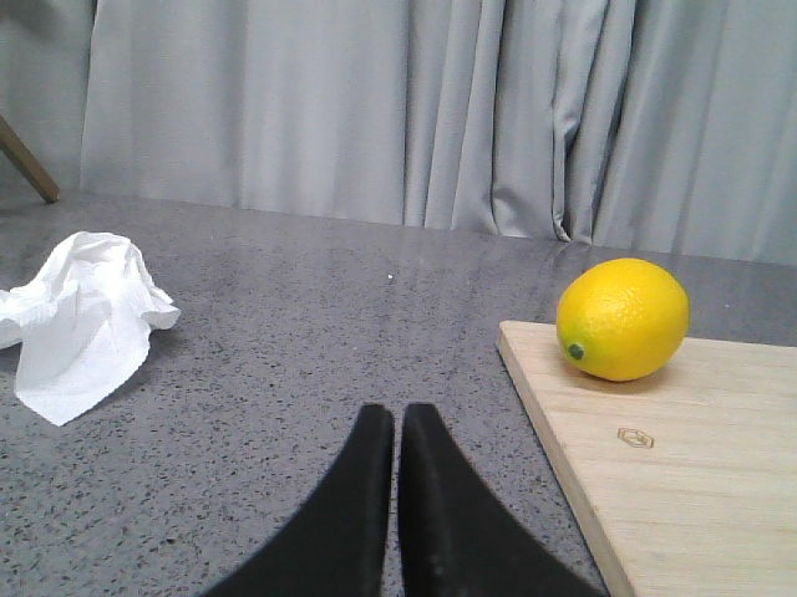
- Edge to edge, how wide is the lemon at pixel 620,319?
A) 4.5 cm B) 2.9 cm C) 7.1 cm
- C) 7.1 cm
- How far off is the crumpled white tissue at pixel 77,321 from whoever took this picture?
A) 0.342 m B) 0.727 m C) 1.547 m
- A) 0.342 m
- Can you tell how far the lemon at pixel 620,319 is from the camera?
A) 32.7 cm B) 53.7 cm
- A) 32.7 cm
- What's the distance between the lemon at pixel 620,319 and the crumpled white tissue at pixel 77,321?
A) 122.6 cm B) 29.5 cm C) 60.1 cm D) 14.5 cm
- B) 29.5 cm
